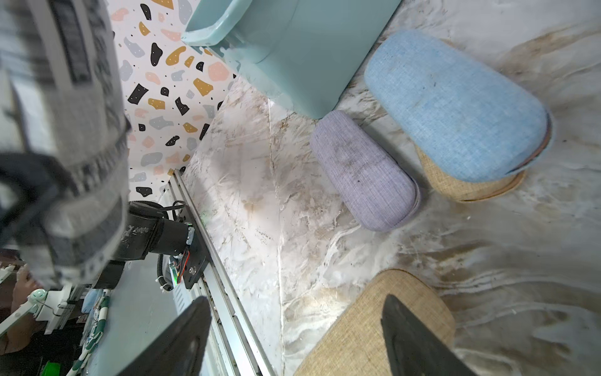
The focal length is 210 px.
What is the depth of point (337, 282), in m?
0.22
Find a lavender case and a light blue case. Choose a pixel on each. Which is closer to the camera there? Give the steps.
Lavender case: pixel (363, 173), depth ≈ 20.3 cm
Light blue case: pixel (456, 104), depth ≈ 14.2 cm
Compare the depths: 14.2 < 20.3
Answer: light blue case
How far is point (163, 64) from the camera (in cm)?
56.6
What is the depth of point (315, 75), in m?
0.26
